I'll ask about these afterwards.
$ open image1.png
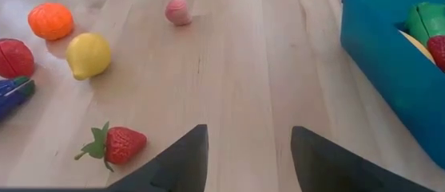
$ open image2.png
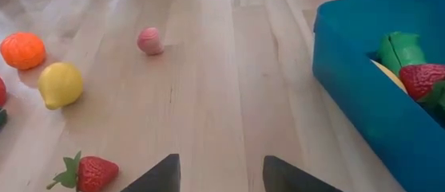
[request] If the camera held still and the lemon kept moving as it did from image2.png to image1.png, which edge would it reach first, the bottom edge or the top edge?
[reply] The top edge.
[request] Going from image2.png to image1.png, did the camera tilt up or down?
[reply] Down.
